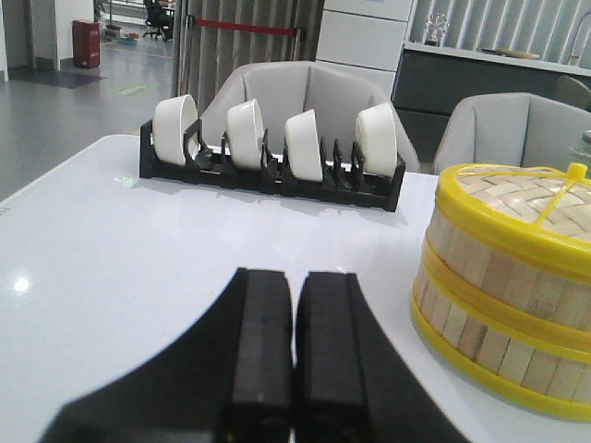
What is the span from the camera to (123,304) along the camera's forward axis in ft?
1.36

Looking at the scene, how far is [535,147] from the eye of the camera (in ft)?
3.58

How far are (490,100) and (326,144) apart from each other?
1.361 ft

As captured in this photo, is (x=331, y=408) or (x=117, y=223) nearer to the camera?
(x=331, y=408)

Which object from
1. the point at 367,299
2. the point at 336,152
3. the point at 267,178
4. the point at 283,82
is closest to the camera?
the point at 367,299

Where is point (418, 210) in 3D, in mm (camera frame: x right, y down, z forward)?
(197, 16, 730)

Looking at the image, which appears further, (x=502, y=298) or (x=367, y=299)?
(x=367, y=299)

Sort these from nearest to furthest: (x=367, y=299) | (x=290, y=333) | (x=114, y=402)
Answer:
(x=114, y=402), (x=290, y=333), (x=367, y=299)

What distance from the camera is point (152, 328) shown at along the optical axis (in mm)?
389

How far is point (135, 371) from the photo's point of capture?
0.236ft

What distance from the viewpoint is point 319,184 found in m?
0.71

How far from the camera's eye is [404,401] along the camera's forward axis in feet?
0.23

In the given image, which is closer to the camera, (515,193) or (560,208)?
(560,208)

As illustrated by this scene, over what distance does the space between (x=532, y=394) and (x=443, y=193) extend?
0.569 feet

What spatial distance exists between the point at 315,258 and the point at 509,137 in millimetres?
765

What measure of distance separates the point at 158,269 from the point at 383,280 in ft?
0.81

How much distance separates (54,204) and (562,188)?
56.2cm

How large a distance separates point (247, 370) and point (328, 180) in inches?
25.71

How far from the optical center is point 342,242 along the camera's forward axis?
59.0 cm

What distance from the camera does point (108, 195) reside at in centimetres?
62.3

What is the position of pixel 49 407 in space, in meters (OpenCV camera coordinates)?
(-0.164, 0.137, 0.303)

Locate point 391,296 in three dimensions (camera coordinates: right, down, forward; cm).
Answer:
(10.3, 10.3, 48.7)

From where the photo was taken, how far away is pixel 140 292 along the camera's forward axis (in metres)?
0.43
